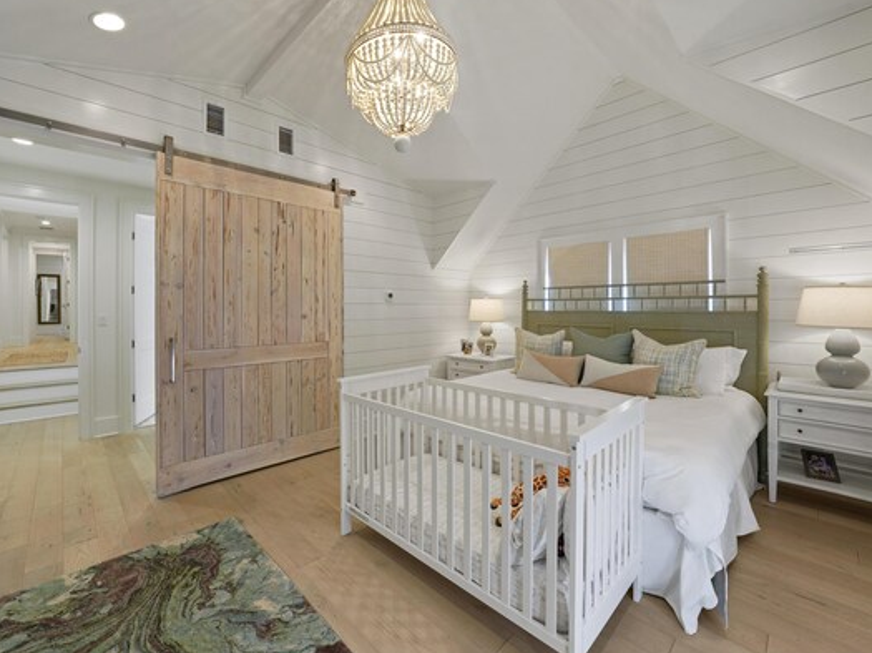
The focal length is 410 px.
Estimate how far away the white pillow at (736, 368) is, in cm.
279.5
